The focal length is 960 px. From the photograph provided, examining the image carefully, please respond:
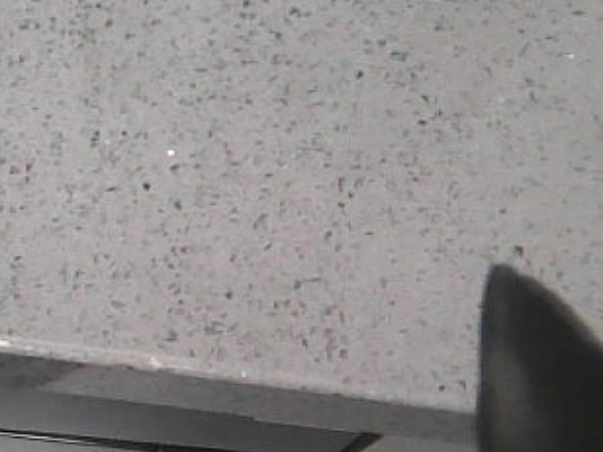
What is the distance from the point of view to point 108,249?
0.823 ft

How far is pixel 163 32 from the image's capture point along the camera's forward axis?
11.02 inches

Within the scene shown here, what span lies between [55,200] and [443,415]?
4.50 inches

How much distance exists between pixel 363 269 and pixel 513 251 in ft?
0.140

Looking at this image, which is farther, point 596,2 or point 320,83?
point 596,2

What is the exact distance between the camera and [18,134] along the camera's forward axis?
258 millimetres

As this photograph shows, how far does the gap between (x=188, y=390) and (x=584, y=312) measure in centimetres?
10.7

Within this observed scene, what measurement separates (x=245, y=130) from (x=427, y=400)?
8.6cm

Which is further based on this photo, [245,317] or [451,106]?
[451,106]

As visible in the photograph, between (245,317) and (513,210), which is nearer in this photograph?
(245,317)

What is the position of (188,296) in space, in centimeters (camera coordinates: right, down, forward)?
(-2.9, 1.8, 25.1)

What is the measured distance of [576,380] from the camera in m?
0.098

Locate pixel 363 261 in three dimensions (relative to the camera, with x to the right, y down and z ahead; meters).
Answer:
(0.016, 0.009, 0.264)

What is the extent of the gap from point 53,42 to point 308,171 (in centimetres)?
8.3

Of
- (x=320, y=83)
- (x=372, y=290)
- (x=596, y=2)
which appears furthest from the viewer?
(x=596, y=2)

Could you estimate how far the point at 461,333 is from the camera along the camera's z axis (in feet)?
0.858

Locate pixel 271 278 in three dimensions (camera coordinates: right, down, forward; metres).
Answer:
(-0.008, 0.014, 0.257)

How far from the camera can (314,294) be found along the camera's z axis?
258 mm

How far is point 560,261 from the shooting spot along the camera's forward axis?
0.904ft

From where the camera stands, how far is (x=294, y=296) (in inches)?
10.10

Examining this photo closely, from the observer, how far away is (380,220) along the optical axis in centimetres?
27.0

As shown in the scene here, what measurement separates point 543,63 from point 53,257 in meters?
0.159

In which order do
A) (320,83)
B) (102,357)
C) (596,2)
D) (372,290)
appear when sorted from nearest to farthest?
(102,357) < (372,290) < (320,83) < (596,2)
